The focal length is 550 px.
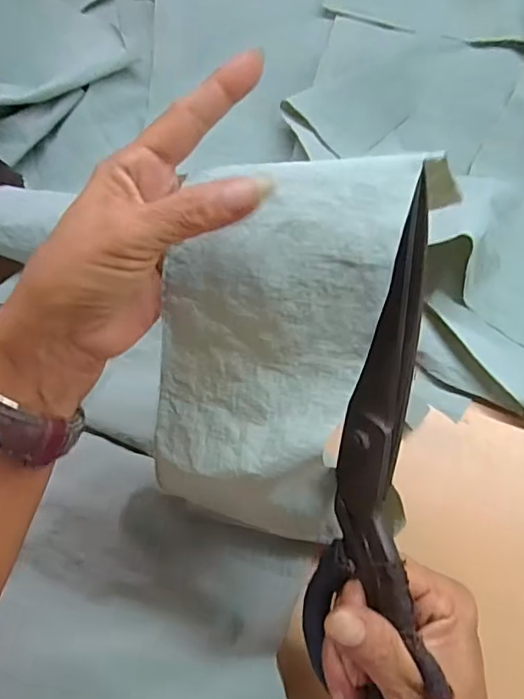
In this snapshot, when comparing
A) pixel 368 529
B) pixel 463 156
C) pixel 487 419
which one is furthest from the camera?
pixel 463 156

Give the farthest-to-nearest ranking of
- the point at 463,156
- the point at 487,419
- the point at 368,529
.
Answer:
the point at 463,156 > the point at 487,419 > the point at 368,529

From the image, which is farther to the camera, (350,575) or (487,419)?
(487,419)

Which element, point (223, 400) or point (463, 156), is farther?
point (463, 156)

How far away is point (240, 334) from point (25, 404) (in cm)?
9.3

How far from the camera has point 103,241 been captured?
0.649ft

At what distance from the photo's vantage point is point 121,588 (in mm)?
323

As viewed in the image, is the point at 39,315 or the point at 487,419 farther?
the point at 487,419

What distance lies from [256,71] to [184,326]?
0.362ft

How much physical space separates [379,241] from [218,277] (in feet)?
0.22

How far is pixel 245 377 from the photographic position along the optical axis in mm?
241

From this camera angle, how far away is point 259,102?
0.44 m

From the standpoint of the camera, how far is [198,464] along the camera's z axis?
9.90 inches

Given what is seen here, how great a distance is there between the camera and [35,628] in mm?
315

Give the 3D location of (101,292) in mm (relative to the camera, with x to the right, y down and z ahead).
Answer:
(-59, -21, 202)

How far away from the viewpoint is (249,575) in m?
0.33

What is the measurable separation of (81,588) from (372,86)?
1.401ft

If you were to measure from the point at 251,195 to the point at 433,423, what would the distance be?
0.24 meters

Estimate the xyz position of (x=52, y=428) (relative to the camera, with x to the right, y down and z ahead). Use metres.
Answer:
(-0.087, 0.033, 0.227)

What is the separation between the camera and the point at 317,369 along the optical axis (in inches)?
8.95

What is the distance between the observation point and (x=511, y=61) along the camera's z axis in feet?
1.48

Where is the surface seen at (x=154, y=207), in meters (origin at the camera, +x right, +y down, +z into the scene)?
(-0.039, -0.051, 0.196)

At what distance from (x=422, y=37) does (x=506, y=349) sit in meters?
0.28
